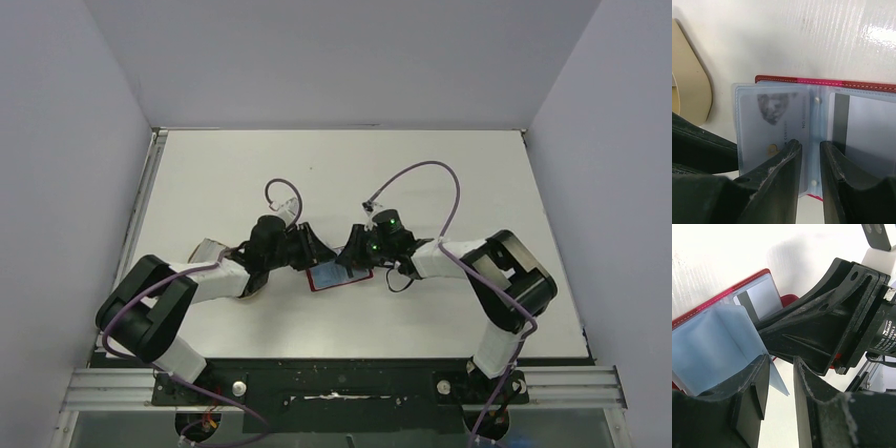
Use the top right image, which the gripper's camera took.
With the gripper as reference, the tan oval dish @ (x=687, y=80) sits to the left.
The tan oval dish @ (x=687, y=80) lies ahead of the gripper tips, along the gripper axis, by 0.114 metres.
